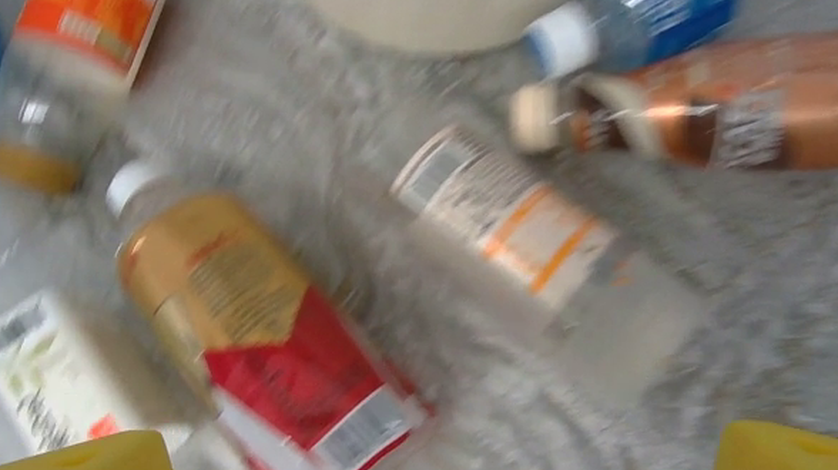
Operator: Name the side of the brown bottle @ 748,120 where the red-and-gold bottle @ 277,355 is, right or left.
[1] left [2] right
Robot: [1] left
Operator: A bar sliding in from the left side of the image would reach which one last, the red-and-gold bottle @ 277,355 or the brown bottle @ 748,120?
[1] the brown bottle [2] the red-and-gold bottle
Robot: [1] the brown bottle
